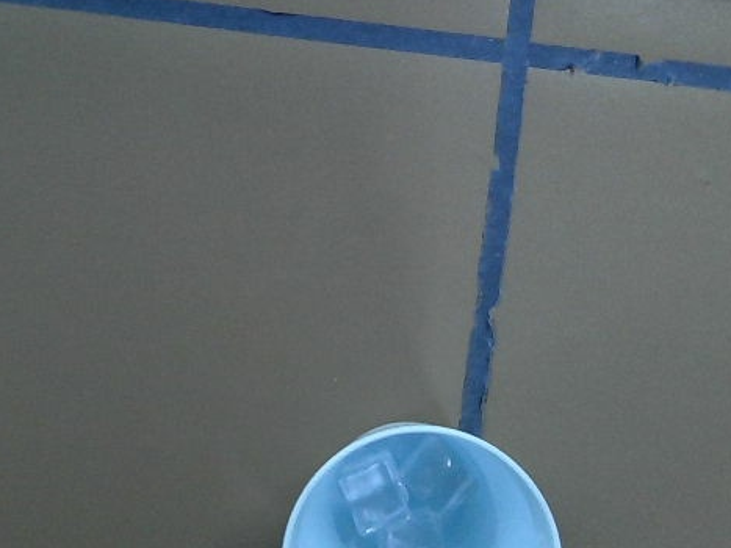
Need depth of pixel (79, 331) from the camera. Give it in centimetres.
About 28.1 centimetres.
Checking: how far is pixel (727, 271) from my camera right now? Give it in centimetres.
About 28.3 centimetres.
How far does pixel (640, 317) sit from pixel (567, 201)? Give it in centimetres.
About 5.3 centimetres.
